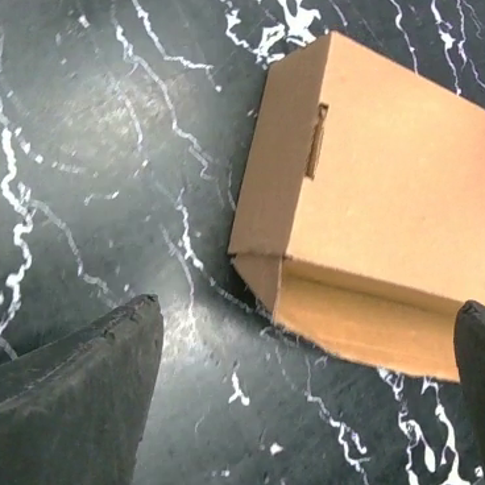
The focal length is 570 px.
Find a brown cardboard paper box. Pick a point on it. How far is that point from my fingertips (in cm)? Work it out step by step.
Where the fingertips would meet: at (306, 310), depth: about 14.9 cm
Brown cardboard paper box: at (413, 210), depth: about 24.2 cm
Forward = object depth - fingertip depth = 24.2 - 14.9 = 9.3 cm
Right of the fingertips: about 4.4 cm
Down from the fingertips: about -3.1 cm
Total distance = sqrt(forward^2 + right^2 + down^2) = sqrt(9.3^2 + 4.4^2 + (-3.1)^2) = 10.7 cm
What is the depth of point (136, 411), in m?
0.127
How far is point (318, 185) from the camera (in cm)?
21.6
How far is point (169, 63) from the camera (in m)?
0.239
